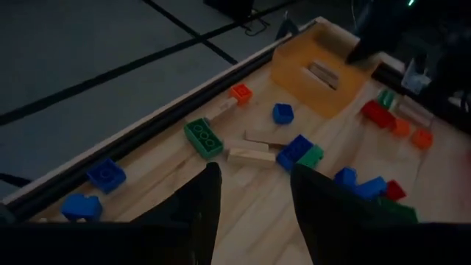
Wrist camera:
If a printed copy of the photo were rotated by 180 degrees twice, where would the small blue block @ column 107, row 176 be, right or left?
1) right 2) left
2)
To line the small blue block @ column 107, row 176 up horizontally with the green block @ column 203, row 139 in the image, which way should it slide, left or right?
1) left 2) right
2)
